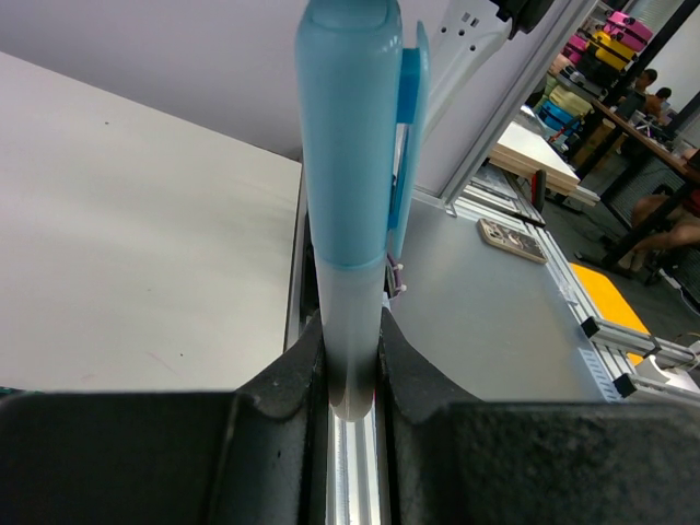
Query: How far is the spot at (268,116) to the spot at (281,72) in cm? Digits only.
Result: 7.8
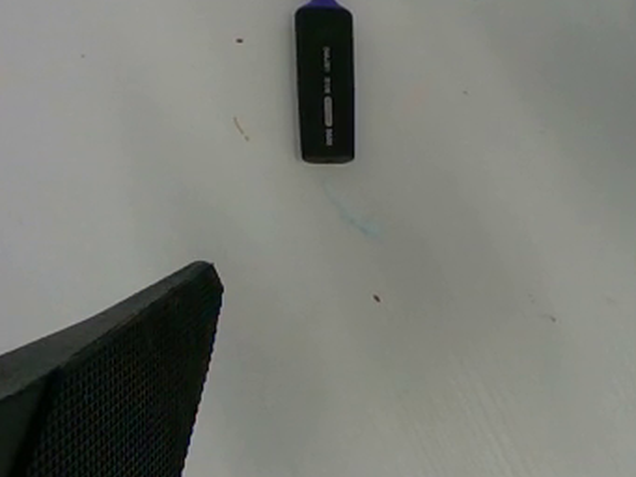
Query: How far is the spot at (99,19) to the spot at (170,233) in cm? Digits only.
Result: 10.7
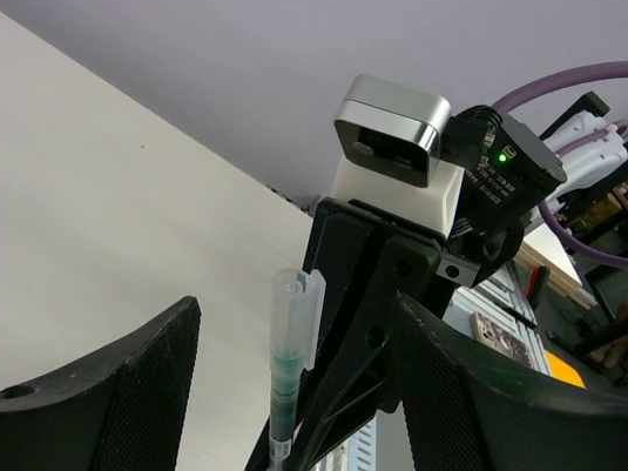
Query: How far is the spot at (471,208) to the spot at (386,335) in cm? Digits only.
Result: 10.3
